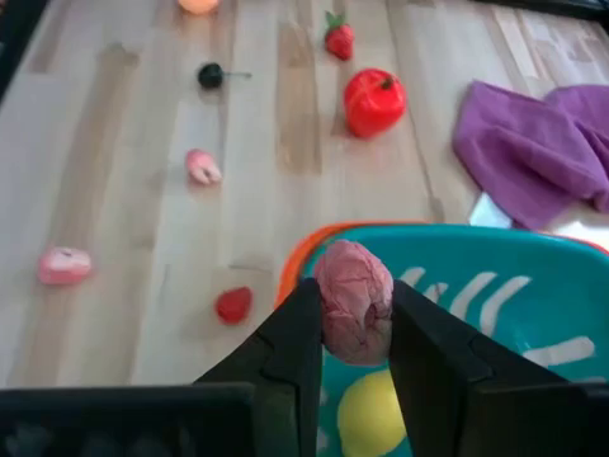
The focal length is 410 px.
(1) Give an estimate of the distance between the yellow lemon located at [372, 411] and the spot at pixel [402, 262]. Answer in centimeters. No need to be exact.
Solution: 9 cm
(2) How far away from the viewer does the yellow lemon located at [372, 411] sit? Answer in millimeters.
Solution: 242 mm
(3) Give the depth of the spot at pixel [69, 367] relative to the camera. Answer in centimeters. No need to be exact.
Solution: 27 cm
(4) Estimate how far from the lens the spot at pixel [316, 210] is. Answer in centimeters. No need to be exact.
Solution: 35 cm
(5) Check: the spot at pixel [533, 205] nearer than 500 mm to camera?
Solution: yes
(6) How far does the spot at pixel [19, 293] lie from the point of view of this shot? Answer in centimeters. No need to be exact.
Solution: 28 cm
